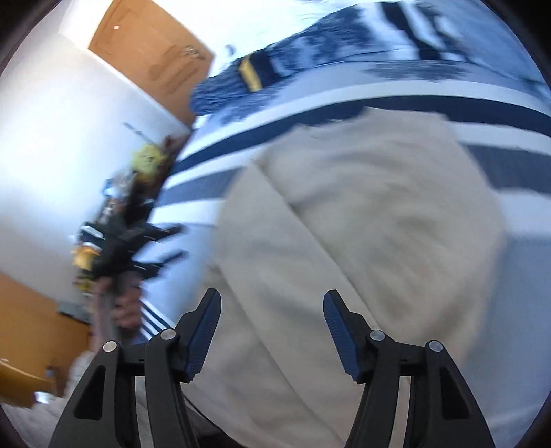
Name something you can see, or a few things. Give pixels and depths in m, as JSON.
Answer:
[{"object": "beige sweater", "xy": [362, 241], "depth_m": 0.258}]

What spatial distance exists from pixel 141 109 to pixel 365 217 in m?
2.508

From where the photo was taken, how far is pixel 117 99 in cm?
139.7

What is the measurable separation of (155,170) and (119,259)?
1454mm

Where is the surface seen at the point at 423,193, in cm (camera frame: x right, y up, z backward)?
(20.9, 6.1, -23.4)

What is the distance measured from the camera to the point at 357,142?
332 mm

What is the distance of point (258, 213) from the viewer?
1.171 ft

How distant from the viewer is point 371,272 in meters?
0.235

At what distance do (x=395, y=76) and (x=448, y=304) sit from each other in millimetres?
530

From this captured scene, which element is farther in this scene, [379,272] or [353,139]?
[353,139]

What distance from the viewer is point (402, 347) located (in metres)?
0.069

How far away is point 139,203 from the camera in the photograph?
1.398 meters

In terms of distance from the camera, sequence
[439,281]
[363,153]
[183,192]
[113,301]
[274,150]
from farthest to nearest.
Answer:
[183,192] > [274,150] > [363,153] > [113,301] > [439,281]

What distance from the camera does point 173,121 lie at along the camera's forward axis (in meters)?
2.022

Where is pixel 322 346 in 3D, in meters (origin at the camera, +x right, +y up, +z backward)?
(0.054, -0.119, -0.202)

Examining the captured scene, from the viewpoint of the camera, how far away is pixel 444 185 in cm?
21.7

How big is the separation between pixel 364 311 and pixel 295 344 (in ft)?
0.284

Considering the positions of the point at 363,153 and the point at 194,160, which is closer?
the point at 363,153
